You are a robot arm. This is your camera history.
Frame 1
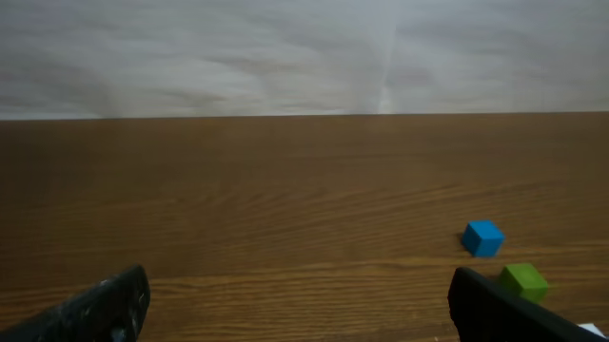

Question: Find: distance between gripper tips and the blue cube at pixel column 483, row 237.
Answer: about 29.1 centimeters

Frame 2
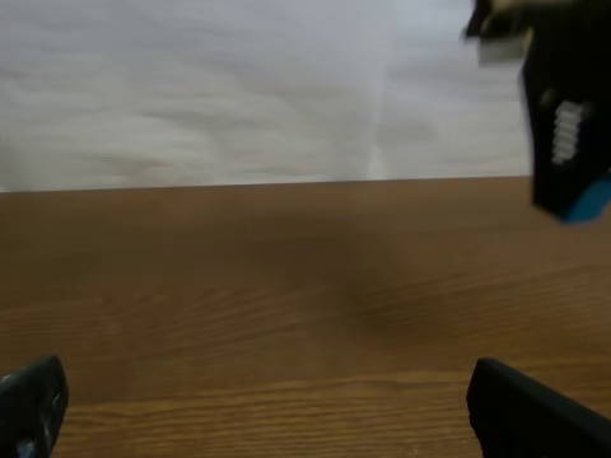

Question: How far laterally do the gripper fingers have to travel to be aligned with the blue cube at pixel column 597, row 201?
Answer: right by 16.4 centimeters

